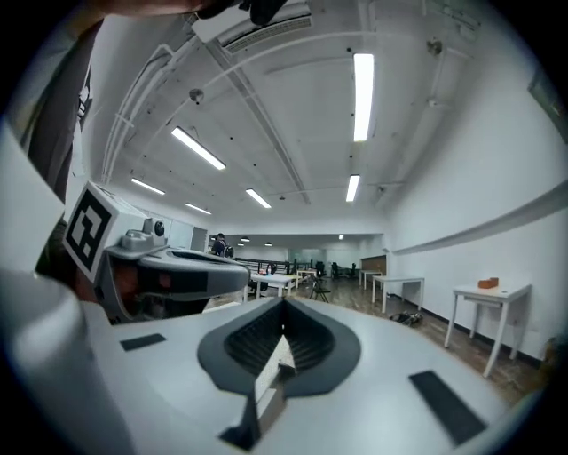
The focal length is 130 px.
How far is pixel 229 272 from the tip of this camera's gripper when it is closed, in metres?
0.052

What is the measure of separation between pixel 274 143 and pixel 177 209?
4.928 metres

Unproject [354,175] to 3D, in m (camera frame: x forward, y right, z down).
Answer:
(2.453, 1.421, -1.139)

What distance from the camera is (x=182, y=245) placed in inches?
196.19

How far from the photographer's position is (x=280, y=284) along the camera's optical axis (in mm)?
2242

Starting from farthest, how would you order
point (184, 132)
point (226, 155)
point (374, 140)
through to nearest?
point (226, 155) > point (374, 140) > point (184, 132)

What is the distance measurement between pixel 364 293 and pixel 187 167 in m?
7.137

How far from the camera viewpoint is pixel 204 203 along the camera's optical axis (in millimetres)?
5818

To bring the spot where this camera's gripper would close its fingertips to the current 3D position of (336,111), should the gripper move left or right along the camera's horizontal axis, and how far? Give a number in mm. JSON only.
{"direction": "right", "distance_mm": 875}

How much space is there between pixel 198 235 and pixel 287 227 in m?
4.187

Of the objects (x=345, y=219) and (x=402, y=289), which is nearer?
(x=402, y=289)

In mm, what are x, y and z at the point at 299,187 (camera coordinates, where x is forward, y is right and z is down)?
(4077, 453, -1382)

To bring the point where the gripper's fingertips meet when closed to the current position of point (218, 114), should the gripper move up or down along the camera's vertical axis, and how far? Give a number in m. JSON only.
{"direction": "up", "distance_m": 2.297}

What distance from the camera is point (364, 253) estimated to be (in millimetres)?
5586

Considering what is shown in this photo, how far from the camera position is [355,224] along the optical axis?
4392 mm

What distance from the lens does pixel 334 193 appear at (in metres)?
4.298

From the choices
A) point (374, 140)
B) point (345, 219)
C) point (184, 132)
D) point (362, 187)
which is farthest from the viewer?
point (345, 219)

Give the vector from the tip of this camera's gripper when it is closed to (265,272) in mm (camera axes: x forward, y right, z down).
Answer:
(2657, -402, 822)

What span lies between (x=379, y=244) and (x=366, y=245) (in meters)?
0.654

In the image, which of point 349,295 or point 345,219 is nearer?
point 349,295

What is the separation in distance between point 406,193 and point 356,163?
4.951ft

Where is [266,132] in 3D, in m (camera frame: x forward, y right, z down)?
(2.209, -0.350, -1.871)

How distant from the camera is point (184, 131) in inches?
59.17

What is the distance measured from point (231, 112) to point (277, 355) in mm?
3234

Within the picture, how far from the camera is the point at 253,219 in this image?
5761 millimetres

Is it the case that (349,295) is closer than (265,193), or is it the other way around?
(349,295)

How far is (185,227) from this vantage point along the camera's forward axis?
202.80 inches
